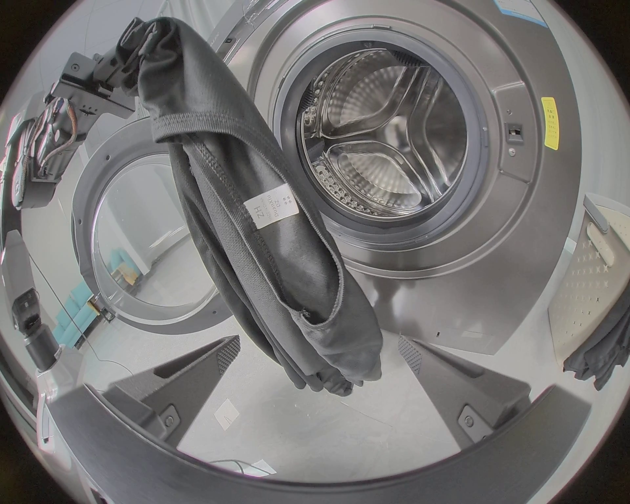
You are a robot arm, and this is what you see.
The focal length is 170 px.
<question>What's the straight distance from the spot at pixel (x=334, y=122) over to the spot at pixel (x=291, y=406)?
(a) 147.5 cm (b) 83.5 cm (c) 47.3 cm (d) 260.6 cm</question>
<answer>b</answer>
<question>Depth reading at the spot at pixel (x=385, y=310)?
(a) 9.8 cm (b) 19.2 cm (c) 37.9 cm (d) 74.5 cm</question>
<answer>c</answer>
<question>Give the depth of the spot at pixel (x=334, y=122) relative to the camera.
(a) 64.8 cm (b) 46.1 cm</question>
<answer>b</answer>
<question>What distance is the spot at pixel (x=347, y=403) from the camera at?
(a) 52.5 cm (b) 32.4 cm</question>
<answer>b</answer>
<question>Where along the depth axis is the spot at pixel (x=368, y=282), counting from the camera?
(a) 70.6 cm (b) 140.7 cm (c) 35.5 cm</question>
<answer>c</answer>
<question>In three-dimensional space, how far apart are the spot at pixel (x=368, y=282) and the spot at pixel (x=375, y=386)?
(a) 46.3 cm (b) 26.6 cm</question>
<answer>b</answer>
